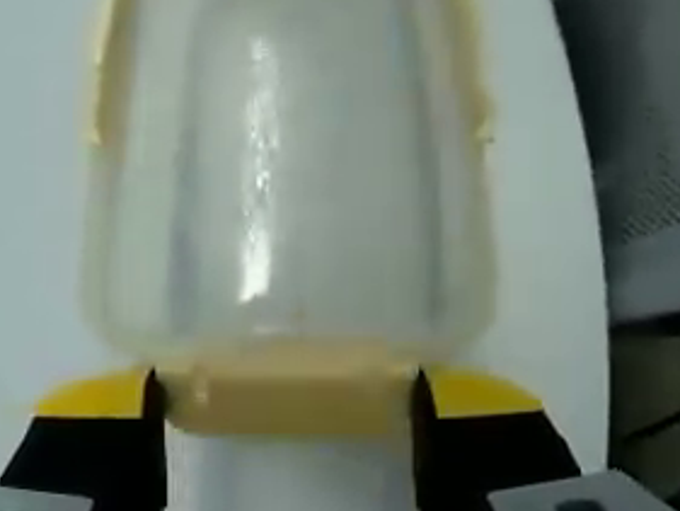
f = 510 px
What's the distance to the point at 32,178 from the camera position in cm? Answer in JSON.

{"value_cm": 21.3}

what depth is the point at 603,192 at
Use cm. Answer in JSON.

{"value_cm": 23.9}

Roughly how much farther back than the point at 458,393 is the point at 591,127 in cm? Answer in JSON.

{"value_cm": 14.5}

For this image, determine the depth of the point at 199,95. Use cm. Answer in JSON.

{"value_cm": 17.5}

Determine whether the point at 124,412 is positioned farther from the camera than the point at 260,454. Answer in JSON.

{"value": false}

